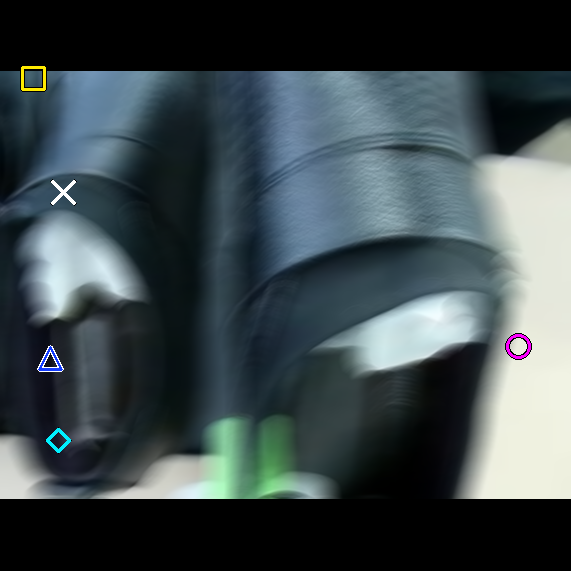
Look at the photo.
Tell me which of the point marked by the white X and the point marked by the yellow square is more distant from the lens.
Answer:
The point marked by the yellow square.
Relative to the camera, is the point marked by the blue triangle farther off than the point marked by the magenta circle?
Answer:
Nope.
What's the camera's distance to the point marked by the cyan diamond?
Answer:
187 millimeters.
